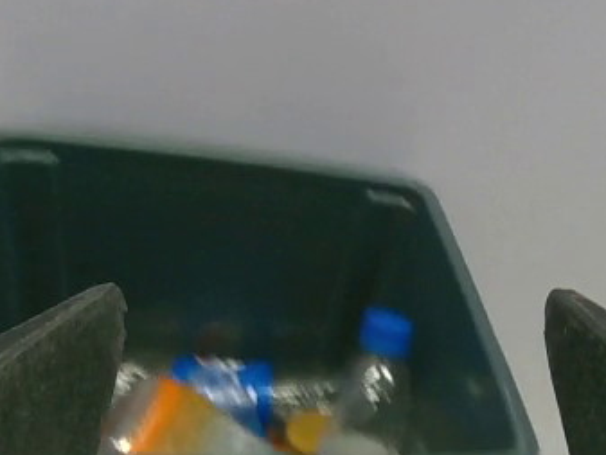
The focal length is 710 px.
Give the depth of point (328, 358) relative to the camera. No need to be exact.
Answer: 59 cm.
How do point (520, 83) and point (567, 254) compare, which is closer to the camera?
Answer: Point (520, 83).
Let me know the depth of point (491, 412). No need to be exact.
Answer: 36 cm.
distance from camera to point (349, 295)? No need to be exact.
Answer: 57 cm.
